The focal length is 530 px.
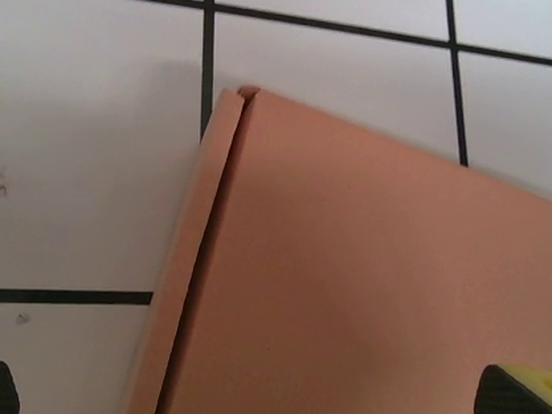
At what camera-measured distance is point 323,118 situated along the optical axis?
139 millimetres

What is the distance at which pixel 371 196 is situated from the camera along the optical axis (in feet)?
0.460

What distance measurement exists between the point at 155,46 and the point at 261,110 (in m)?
0.059

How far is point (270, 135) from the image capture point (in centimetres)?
13.3

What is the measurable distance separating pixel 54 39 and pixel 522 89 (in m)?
0.181

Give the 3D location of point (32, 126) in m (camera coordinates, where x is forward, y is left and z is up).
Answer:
(0.152, 0.073, 0.024)

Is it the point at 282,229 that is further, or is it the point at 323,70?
the point at 323,70

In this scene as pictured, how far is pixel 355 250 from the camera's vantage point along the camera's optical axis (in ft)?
0.446

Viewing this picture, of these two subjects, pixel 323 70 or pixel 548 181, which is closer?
pixel 323 70

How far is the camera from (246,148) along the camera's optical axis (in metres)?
0.130

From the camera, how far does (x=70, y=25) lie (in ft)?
0.531

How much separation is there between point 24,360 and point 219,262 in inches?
2.59

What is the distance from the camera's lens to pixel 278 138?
0.133 metres

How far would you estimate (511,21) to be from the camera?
0.225m

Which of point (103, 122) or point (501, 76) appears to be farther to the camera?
point (501, 76)

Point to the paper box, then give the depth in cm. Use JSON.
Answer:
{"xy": [387, 315], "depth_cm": 13.7}

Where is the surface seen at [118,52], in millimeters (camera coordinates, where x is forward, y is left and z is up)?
(165, 51, 50)

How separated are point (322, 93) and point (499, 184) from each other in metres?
0.067
